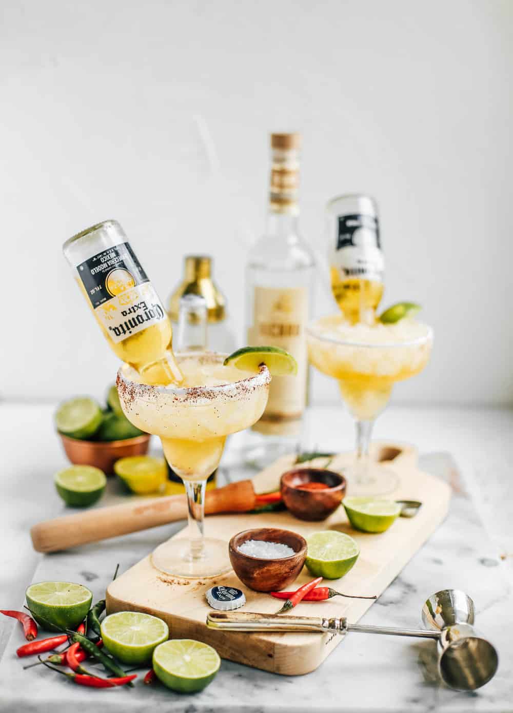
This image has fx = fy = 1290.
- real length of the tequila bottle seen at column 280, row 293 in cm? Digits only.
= 31.9
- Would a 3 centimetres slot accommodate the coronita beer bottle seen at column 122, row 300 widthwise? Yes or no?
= no
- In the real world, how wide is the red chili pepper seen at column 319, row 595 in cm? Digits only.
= 1.1
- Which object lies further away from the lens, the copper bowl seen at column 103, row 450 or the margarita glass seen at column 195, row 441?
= copper bowl
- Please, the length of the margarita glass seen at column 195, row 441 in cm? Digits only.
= 16.9
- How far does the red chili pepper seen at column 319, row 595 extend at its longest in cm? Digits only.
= 8.0
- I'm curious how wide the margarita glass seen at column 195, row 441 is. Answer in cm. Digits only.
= 9.5
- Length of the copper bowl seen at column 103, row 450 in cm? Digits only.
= 7.9
